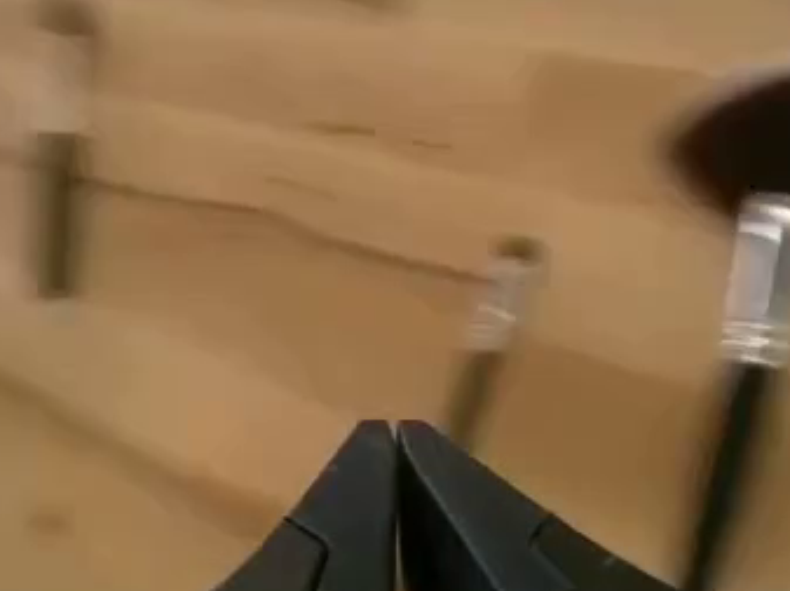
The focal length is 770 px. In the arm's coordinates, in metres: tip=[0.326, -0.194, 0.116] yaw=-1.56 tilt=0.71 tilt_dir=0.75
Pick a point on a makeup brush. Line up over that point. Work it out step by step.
Makeup brush: at (64, 17)
Where the gripper would land: (594, 447)
Gap right in the image ~ -0.224 m
Gap up in the image ~ 0.192 m
Image right, in the arm's axes = (cos(yaw), sin(yaw)) = (cos(-1.56), sin(-1.56)) = (0.011, -1.000)
Image up, in the arm's axes = (-sin(yaw), cos(yaw)) = (1.000, 0.011)
Move = gap right * image right + gap up * image up = -0.224 * (0.011, -1.000) + 0.192 * (1.000, 0.011) = (0.190, 0.226) m
Goal = tip + move = (0.326, -0.194) + (0.190, 0.226) = (0.516, 0.032) m
Length of the move = sqrt(0.190**2 + 0.226**2) = 0.295 m
Lined up already (within 0.02 m)? 0.295 >= 0.02, so no
